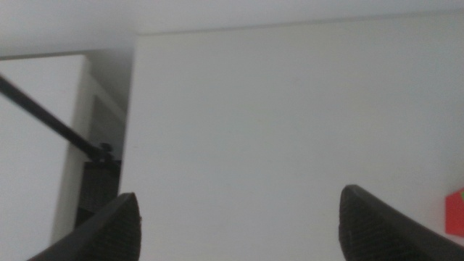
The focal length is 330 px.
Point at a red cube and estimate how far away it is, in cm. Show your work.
Position in the image: (454, 199)
Opposite edges: (454, 192), (454, 234)
Apparent size = 234 − 192 = 42 px
True size ≈ 5.4 cm
Depth = focal length × true size ÷ apparent size = 330 × 5.4 ÷ 42 = 42.4 cm
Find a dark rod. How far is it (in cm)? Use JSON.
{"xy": [97, 154], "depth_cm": 60.2}
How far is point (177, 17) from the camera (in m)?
0.571
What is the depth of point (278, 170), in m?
0.500
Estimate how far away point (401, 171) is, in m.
0.476
